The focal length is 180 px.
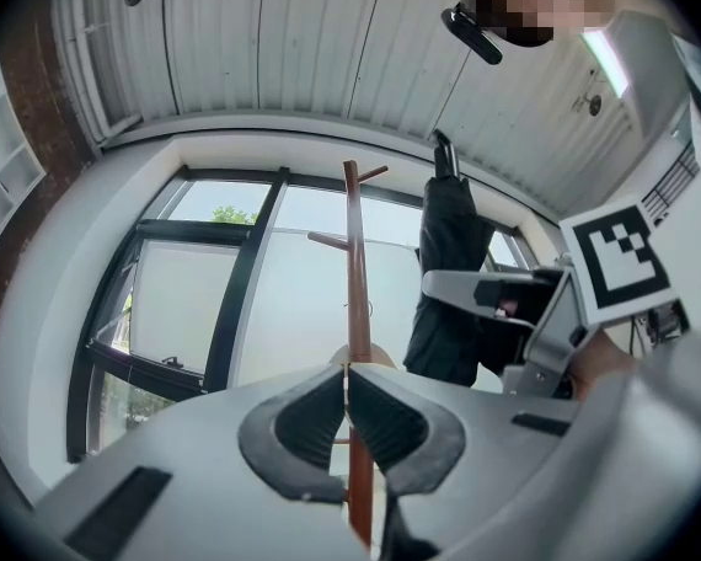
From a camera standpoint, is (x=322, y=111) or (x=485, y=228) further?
(x=322, y=111)

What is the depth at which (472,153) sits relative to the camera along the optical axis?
1364mm

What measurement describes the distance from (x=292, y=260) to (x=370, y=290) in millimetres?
483

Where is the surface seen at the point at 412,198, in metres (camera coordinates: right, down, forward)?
(0.565, -0.732, 1.541)

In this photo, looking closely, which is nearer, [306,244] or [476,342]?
[476,342]

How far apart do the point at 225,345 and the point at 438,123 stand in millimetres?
2076

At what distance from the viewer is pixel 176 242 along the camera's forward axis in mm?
921

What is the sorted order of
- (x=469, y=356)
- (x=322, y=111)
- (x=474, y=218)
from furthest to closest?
(x=322, y=111)
(x=474, y=218)
(x=469, y=356)

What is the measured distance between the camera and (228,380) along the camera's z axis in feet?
1.917

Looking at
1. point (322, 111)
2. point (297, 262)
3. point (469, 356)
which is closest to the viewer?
point (469, 356)

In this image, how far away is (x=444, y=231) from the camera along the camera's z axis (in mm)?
177

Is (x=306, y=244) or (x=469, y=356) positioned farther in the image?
(x=306, y=244)

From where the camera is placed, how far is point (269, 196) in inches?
43.32

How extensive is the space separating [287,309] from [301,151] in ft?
3.764

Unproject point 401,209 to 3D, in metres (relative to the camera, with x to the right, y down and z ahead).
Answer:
(0.444, -0.606, 1.507)

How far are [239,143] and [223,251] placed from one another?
2.880ft

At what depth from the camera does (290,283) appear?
37.87 inches

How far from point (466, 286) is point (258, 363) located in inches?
34.47

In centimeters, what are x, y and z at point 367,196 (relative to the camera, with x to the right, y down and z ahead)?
(14.1, -69.7, 144.3)

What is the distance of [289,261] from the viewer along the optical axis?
1023mm

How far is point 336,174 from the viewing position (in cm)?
136.3

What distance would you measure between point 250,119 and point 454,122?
1.648 metres

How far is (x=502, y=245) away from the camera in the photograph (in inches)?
67.80
